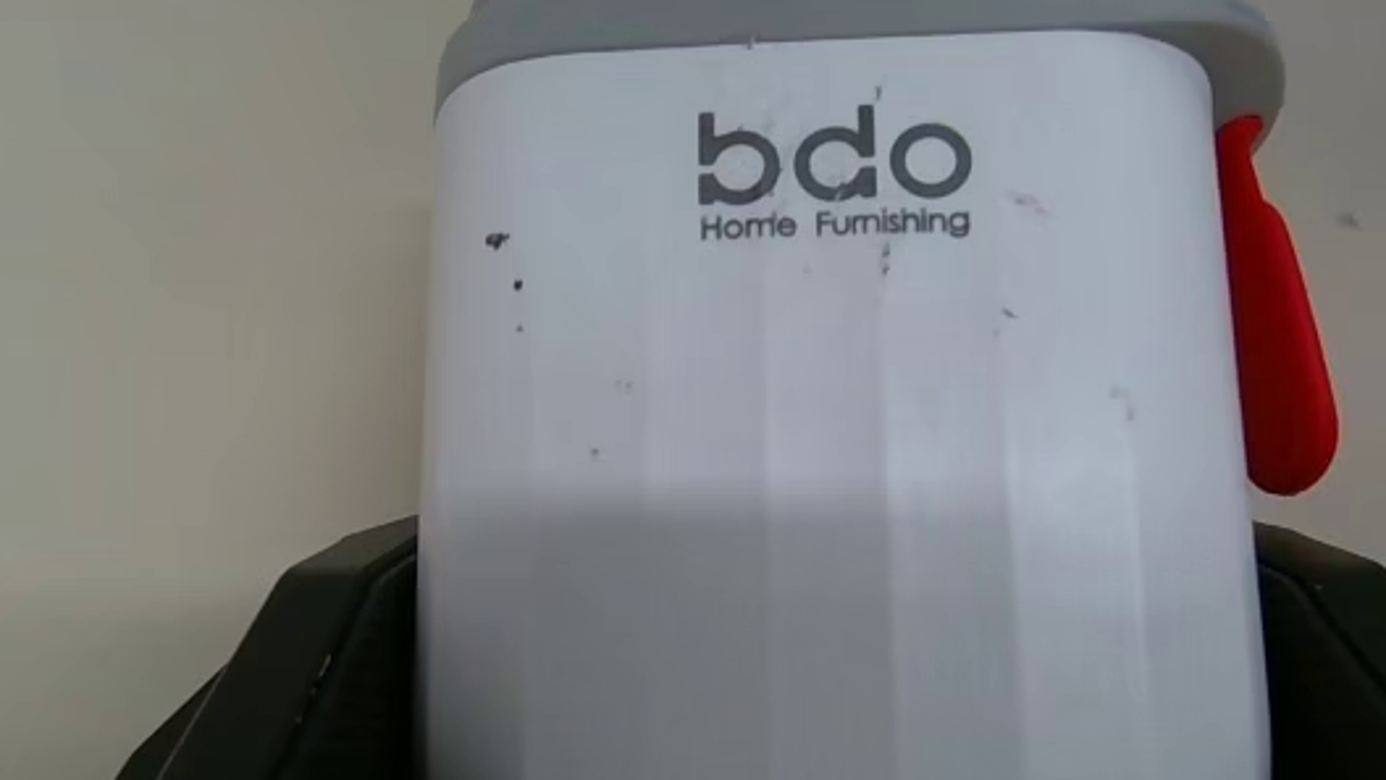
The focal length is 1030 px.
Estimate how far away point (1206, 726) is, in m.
0.067
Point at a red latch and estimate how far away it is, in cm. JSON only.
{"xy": [1287, 403], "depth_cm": 8.6}
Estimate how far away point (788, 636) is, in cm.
6.6
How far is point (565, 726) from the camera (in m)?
0.067
